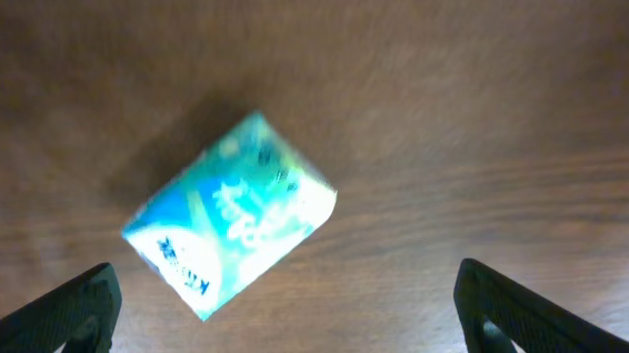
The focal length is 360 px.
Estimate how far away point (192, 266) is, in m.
0.146
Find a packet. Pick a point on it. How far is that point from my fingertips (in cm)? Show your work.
Where the fingertips would meet: at (286, 281), depth: about 9.5 cm
Packet: at (248, 201), depth: about 14.3 cm
Ahead = object depth - fingertip depth = 14.3 - 9.5 = 4.8 cm
Right of the fingertips: about -1.6 cm
Down from the fingertips: about -1.5 cm
Straight-line distance = sqrt(ahead^2 + right^2 + down^2) = sqrt(4.8^2 + (-1.6)^2 + (-1.5)^2) = 5.3 cm
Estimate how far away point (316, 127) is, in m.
0.168
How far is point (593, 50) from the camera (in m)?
0.165
